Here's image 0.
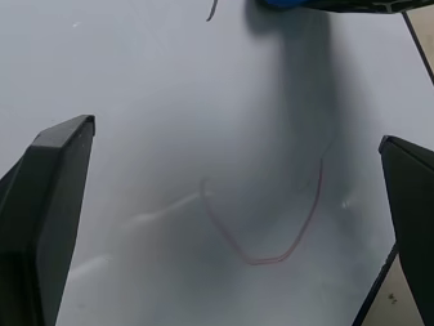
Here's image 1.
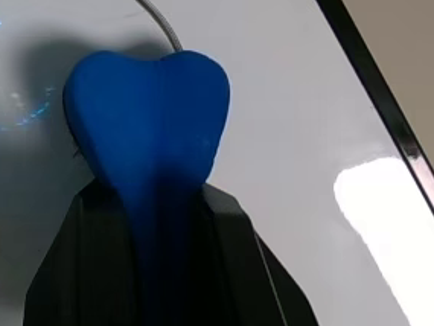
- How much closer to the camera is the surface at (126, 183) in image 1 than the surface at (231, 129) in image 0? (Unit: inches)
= 2.9
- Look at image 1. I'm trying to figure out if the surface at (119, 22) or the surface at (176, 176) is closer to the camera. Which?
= surface at (176, 176)
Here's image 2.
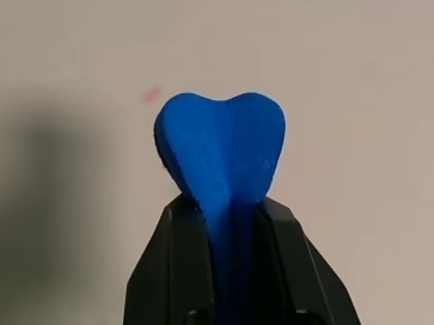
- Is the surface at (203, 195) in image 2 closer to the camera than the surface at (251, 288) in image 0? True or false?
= true
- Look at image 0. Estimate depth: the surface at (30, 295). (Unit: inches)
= 3.2
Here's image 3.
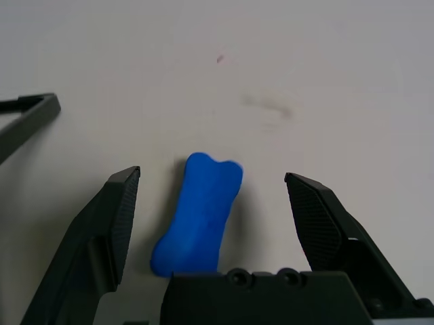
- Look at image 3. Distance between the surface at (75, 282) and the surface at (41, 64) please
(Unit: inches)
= 6.9
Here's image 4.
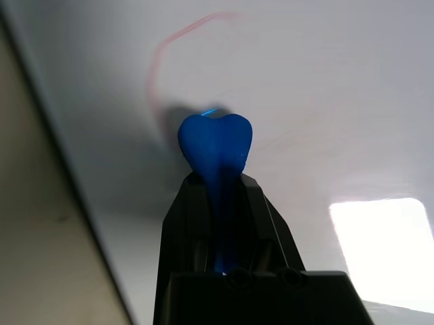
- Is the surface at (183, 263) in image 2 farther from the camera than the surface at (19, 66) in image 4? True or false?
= false
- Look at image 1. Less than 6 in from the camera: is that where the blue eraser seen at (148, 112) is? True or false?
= true
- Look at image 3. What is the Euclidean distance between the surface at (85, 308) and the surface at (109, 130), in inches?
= 4.8
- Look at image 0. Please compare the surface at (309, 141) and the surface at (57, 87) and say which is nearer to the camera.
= surface at (57, 87)
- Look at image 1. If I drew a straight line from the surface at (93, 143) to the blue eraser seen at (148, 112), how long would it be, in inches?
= 0.5
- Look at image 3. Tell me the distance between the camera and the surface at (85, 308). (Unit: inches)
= 3.0
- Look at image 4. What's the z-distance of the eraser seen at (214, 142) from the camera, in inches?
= 4.9
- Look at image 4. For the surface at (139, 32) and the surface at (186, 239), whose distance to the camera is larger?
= surface at (139, 32)
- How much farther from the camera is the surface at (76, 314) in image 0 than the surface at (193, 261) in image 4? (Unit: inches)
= 2.6
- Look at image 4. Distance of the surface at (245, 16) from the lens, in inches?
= 5.2
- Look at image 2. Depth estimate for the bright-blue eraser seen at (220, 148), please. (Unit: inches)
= 4.9
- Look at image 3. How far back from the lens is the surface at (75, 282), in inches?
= 2.7
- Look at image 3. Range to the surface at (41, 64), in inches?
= 7.3
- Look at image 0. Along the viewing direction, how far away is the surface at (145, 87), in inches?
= 6.4
